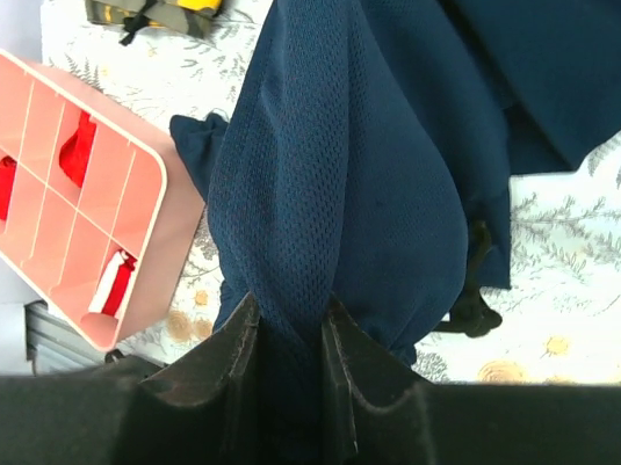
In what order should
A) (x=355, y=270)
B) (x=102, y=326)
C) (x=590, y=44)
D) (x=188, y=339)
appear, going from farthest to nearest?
(x=188, y=339)
(x=102, y=326)
(x=590, y=44)
(x=355, y=270)

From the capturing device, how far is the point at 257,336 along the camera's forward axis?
0.11 m

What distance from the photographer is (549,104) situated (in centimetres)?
29.3

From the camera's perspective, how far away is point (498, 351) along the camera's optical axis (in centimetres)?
37.8

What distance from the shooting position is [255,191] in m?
0.13

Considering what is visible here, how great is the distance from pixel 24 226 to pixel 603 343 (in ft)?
2.04

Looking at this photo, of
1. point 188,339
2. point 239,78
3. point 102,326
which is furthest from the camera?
point 188,339

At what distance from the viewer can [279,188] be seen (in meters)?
0.13

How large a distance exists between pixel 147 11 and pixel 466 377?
1.504 ft

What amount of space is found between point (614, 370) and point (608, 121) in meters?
0.18

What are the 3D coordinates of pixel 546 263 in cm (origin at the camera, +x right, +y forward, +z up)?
(18.1, 35.4, -2.4)

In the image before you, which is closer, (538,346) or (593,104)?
(593,104)

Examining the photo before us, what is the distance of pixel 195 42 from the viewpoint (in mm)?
478

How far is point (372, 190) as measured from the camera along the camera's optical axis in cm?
16.4

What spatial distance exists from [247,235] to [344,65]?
0.195 ft

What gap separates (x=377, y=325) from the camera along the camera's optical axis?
0.17 m

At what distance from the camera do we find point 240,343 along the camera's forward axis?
0.10 meters

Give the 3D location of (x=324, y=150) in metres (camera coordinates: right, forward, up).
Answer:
(0.004, 0.128, 0.023)

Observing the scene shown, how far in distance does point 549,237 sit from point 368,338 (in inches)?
11.85

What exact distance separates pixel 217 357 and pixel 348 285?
7.4 cm

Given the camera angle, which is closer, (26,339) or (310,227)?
(310,227)

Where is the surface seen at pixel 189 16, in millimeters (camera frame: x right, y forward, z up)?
(-116, 436, 207)

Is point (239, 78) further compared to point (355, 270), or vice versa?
point (239, 78)
